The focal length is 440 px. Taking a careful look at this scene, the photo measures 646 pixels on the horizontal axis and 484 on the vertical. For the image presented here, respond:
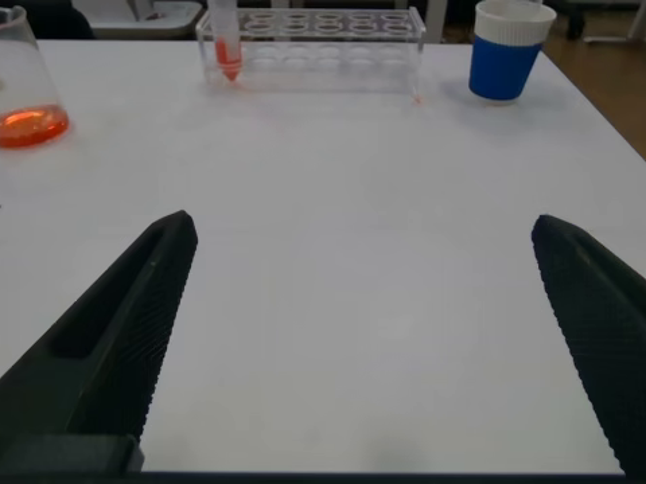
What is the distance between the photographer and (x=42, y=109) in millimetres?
412

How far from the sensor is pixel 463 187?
37.6cm

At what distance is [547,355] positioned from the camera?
258mm

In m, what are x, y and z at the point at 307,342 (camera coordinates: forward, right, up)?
(0.265, -0.009, -0.061)

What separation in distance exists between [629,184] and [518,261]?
15.9 cm

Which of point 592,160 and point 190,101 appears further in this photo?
point 190,101

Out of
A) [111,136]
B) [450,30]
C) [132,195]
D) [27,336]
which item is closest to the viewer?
[27,336]

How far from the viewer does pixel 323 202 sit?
0.362 m

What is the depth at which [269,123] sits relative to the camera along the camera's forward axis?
0.458 m

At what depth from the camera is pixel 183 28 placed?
2.037 meters

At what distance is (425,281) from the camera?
0.983 feet

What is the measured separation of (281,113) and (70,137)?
0.697ft

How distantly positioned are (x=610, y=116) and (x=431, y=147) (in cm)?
204.0

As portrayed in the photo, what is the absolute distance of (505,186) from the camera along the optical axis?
0.378m

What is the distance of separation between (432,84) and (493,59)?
89 mm

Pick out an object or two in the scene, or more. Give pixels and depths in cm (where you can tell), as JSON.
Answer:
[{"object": "clear tube rack", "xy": [322, 28]}, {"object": "white table", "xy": [349, 202], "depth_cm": 36.2}, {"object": "beaker", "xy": [6, 81]}, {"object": "blue-and-white paper cup", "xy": [509, 49], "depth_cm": 43.4}]

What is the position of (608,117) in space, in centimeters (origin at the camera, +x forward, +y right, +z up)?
(197.0, 131.5, 57.2)

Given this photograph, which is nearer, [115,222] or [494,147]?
[115,222]
